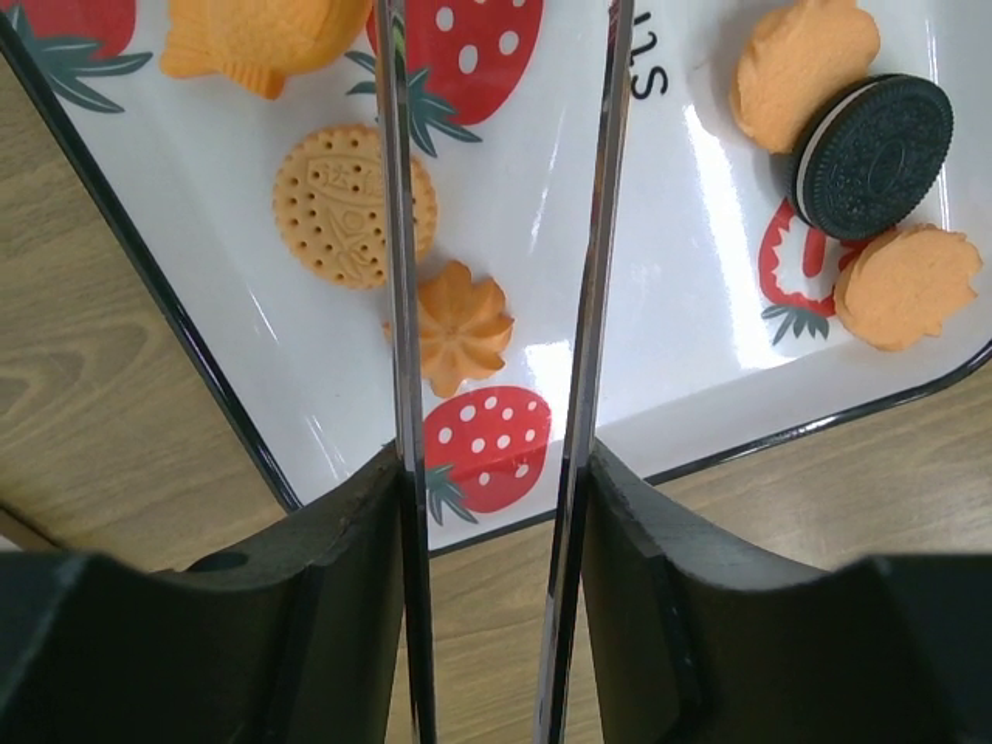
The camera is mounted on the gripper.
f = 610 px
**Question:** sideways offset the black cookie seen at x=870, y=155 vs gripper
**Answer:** Best guess: 0.106 metres to the right.

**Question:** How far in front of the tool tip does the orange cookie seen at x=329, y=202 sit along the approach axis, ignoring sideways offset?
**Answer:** Approximately 0.072 metres.

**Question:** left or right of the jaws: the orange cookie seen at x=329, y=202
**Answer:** Looks like left.

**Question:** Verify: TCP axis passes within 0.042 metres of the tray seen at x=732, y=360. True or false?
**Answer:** false

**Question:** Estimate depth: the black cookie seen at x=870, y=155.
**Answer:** It's about 0.169 metres away.

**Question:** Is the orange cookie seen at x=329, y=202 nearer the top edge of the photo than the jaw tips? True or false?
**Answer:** True.

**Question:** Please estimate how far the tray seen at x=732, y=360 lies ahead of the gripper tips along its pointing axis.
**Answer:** 0.059 metres forward.

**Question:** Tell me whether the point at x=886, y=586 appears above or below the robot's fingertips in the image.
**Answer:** The point at x=886, y=586 appears below the robot's fingertips in the image.

